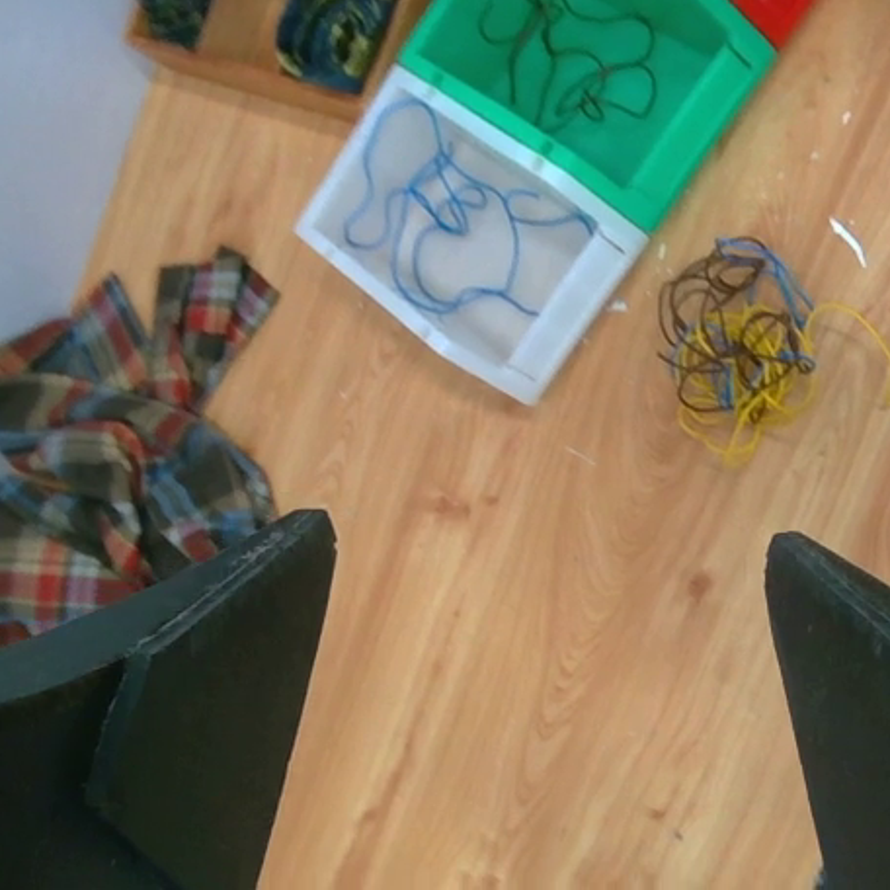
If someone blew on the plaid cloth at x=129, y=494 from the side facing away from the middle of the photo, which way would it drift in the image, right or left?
Right
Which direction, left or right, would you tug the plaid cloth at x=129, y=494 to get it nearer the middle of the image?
Right
